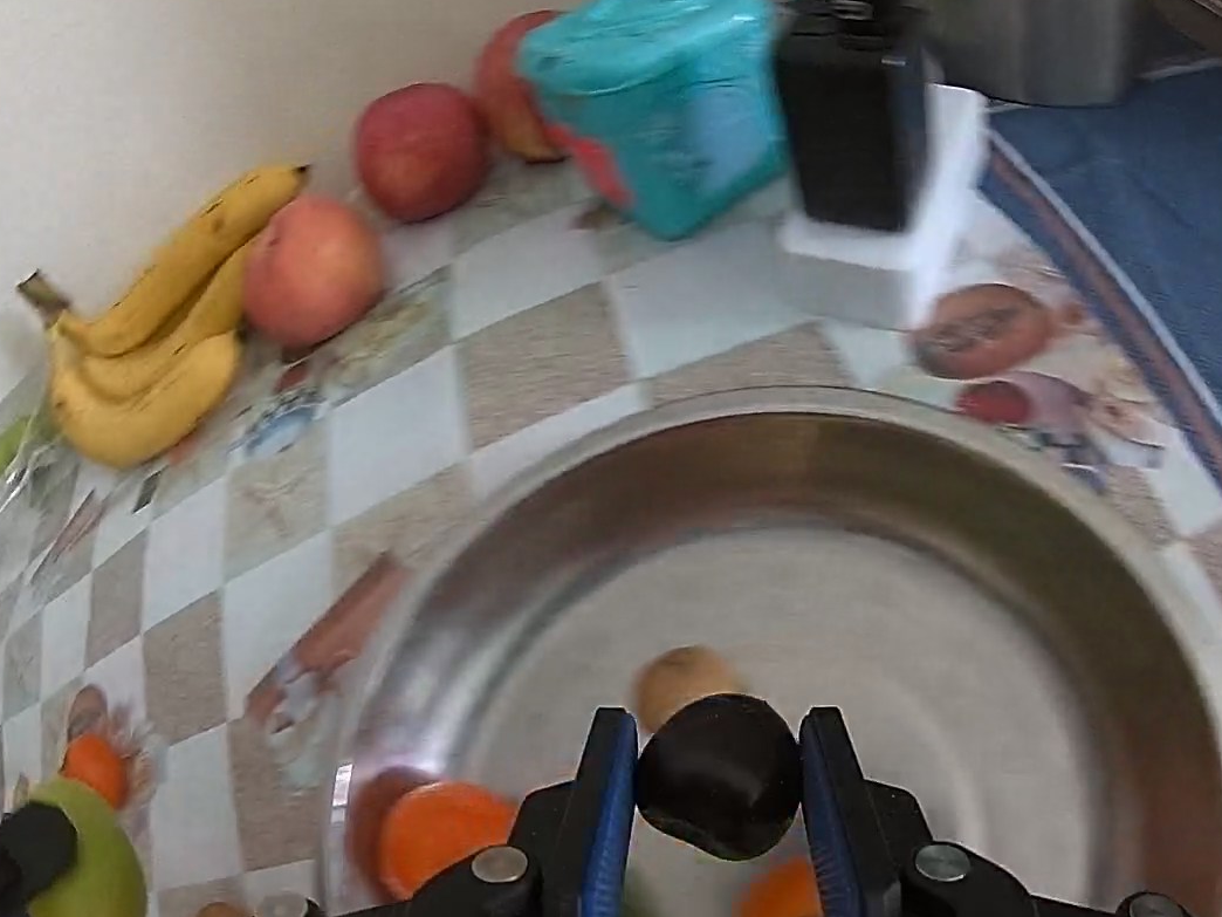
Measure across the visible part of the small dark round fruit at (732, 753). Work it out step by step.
True size: about 2.8 cm
Endpoints: (689, 845), (759, 699)
Apparent size = sqrt((759 - 689)^2 + (845 - 699)^2) = 162 px
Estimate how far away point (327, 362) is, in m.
0.30
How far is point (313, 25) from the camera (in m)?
0.28
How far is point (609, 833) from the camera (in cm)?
8.9
